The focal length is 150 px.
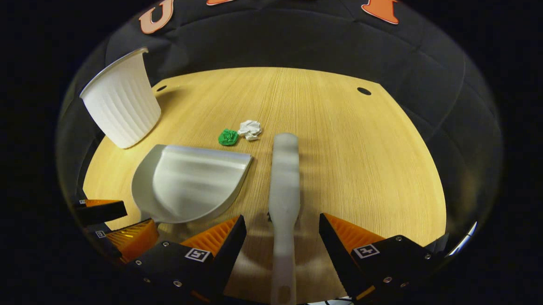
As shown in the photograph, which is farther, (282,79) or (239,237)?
(282,79)

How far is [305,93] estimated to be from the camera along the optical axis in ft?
1.19

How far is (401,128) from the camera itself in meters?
0.28

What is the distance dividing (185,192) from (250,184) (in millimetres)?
106

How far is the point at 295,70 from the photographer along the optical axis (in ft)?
1.56

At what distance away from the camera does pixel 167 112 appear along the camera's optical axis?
34.9cm

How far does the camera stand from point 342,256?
70mm

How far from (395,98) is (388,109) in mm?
290

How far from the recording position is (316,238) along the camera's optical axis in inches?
6.10

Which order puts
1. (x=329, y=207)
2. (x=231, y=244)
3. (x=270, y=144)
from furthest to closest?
(x=270, y=144) → (x=329, y=207) → (x=231, y=244)

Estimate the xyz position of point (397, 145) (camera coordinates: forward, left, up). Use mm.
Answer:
(243, -278, 17)

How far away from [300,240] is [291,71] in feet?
1.86

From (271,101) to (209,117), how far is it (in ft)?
0.50

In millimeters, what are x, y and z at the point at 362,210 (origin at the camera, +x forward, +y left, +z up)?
(172, -130, -96)

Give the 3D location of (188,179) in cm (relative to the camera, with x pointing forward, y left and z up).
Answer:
(21.2, 13.4, -4.9)

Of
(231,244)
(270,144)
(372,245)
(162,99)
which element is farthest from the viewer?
(162,99)

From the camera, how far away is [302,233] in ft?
0.53

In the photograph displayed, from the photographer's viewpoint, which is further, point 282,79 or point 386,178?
point 282,79

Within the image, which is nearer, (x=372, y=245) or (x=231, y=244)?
(x=372, y=245)

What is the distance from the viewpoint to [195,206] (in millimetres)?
184

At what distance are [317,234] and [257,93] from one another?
0.38m

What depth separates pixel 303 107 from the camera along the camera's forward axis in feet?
1.05

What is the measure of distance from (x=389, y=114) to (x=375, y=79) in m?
0.26
